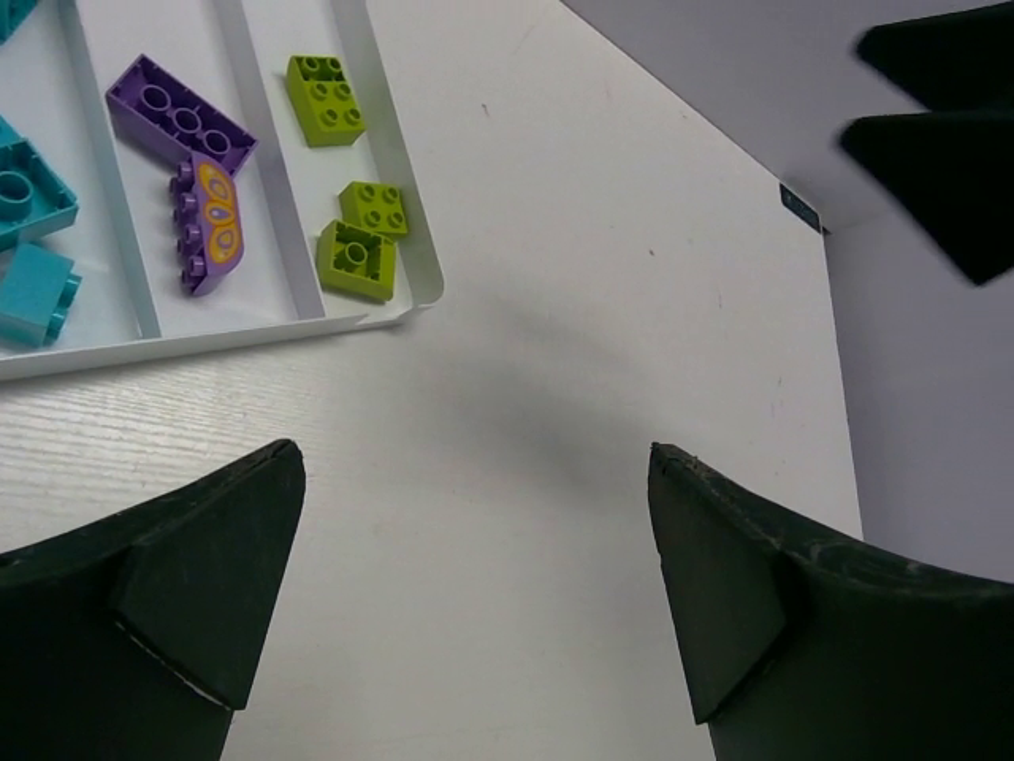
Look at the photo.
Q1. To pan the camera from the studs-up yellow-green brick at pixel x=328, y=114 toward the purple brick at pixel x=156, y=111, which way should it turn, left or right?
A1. Left.

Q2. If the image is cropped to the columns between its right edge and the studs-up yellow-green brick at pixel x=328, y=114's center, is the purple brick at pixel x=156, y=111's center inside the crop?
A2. No.

